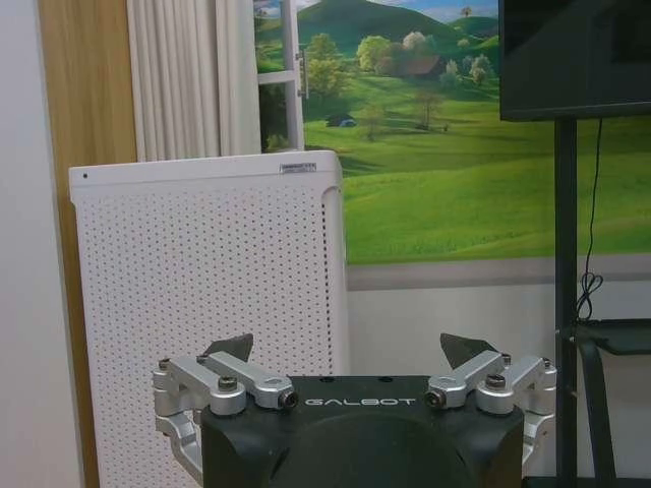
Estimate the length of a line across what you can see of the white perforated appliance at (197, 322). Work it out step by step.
Physical span ≈ 56.2 cm
Edges: (86, 330), (345, 312)
Apparent span = √((345 - 86)² + (330 - 312)²) = 260 px
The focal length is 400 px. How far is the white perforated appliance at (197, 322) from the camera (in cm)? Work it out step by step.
Depth = focal length × physical span / apparent span = 400 × 56.2 / 260 = 86.5 cm
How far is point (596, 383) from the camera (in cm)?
99.6
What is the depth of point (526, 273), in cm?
125.4
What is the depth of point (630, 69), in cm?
94.5
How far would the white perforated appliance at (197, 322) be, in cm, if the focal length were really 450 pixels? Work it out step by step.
Depth = focal length × physical span / apparent span = 450 × 56.2 / 260 = 97.3 cm
